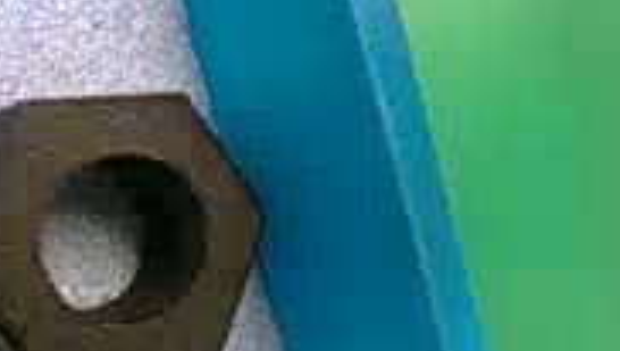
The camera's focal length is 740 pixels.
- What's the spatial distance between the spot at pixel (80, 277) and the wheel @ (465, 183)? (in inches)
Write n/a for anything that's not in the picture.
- n/a
